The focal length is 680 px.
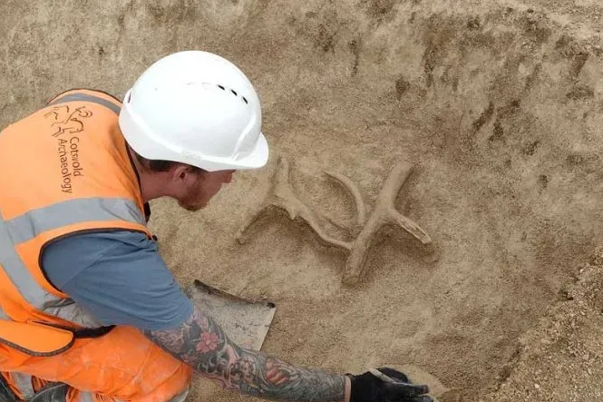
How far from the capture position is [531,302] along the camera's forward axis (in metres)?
2.82

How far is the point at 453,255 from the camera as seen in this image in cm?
306

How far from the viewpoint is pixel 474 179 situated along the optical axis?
10.5 feet

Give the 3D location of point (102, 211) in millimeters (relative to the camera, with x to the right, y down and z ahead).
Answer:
(-539, 29, 1825)

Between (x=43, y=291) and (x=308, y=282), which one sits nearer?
(x=43, y=291)

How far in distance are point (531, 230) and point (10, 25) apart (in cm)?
307

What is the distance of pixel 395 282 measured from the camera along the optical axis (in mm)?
3060

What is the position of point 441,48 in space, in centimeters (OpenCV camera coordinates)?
(64, -70, 327)

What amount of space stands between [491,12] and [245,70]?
4.12 feet

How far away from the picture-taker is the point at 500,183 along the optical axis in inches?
123

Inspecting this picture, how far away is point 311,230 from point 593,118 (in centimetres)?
127

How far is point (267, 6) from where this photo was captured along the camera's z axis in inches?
143

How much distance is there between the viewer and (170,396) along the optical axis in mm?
2400

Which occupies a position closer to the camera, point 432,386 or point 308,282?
point 432,386

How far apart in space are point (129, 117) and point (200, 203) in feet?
1.20

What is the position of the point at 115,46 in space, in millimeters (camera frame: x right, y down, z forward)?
(-1049, -869, 3841)

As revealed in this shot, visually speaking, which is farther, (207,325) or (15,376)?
(15,376)

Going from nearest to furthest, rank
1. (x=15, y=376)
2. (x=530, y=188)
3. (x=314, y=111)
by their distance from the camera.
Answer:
(x=15, y=376) → (x=530, y=188) → (x=314, y=111)

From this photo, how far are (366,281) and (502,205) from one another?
0.68m

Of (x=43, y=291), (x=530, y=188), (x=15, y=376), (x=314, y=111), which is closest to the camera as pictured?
(x=43, y=291)

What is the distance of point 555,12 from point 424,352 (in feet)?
5.24

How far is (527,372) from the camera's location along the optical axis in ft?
7.26

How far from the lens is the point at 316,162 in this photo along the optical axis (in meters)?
3.50
